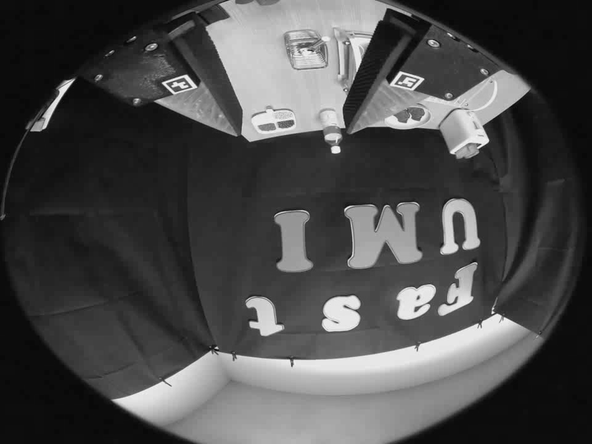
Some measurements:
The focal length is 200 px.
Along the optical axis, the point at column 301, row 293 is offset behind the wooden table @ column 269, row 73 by 47.6 cm.
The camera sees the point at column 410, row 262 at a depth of 76.0 cm.
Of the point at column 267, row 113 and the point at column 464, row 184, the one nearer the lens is the point at column 267, row 113.
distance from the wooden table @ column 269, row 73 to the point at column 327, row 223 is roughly 63.6 cm
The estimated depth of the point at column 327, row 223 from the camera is 79.9 cm.
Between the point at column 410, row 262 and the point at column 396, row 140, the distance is 61.2 cm.
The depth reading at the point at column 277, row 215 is 82.7 cm.
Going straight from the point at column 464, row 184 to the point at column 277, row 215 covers 91.8 cm.
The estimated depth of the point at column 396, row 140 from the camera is 74.3 cm.
